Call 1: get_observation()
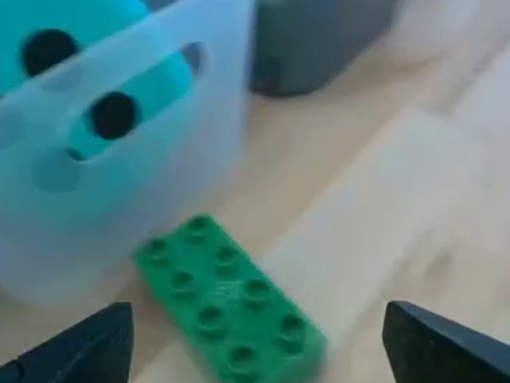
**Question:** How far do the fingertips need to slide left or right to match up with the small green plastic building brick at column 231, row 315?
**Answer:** Estimate: 0.8cm to the left.

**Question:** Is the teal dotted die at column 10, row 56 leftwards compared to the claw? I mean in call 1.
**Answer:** yep

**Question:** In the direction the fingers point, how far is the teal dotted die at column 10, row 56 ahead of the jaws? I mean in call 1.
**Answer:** I'd say 3.3cm.

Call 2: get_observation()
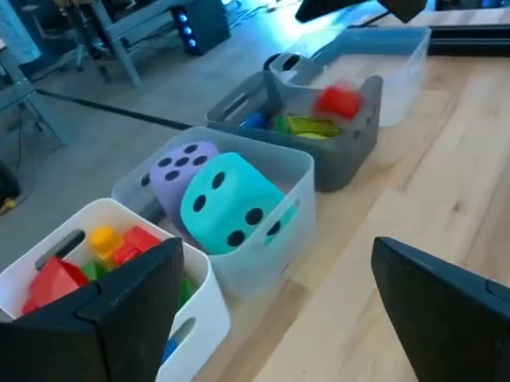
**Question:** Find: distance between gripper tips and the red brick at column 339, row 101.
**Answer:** 34.6cm away.

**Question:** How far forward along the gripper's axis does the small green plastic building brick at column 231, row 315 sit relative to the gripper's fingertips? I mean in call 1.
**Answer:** Around 2.0cm to go.

